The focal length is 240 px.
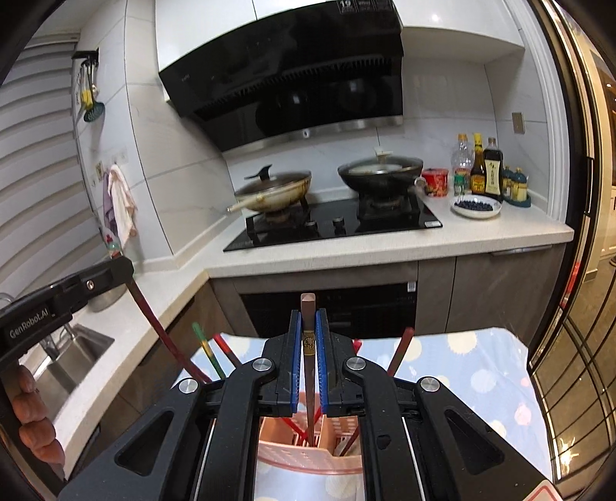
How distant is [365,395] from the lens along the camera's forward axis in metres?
0.063

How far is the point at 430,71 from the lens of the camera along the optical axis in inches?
29.59

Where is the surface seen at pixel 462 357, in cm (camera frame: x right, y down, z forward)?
(27.0, 17.3, 33.4)

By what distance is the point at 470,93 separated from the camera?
2.458ft

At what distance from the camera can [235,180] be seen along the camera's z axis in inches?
47.73

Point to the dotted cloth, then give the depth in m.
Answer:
(472, 370), 0.303 m

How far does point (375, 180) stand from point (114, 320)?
0.973m

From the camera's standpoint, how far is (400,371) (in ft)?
1.151

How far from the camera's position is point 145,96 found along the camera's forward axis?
57.9cm

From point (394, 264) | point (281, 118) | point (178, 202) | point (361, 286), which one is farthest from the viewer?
point (281, 118)

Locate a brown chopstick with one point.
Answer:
[308, 386]

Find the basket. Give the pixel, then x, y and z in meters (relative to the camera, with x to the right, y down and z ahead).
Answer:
(308, 450), at (-0.001, 0.170, 0.163)

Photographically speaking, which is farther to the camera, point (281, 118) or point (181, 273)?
point (281, 118)

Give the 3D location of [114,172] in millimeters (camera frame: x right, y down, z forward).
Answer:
(-724, -324, 621)

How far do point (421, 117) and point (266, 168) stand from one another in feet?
2.490

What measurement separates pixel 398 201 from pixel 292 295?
50.8 cm

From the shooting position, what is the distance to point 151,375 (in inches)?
18.86

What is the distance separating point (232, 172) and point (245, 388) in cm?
129.8

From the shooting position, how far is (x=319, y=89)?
2.579 ft

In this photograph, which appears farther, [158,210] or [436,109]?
[436,109]
